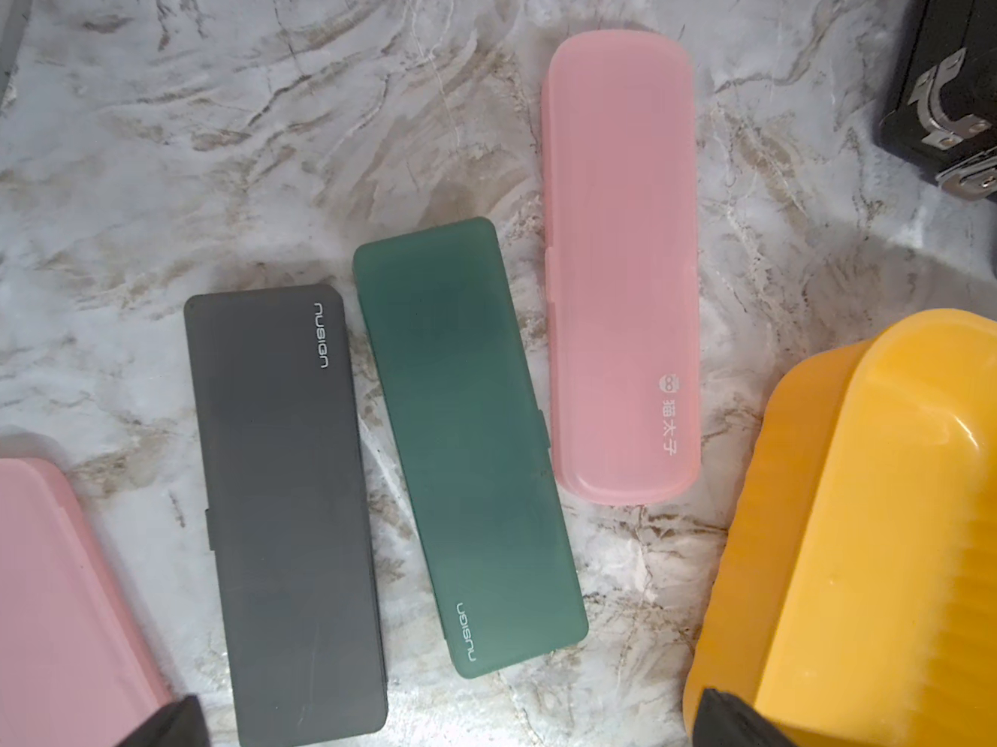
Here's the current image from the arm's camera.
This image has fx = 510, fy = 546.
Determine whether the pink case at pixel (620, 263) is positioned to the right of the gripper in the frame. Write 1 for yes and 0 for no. 1
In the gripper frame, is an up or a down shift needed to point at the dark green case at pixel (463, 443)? down
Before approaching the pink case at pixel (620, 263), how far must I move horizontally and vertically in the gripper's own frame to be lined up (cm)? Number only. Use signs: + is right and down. 8.5, -4.7
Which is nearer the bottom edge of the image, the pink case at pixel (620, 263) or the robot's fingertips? the robot's fingertips
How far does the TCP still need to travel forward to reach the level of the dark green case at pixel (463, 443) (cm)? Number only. 14.8
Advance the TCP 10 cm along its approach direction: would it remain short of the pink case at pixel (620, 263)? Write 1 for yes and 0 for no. 1
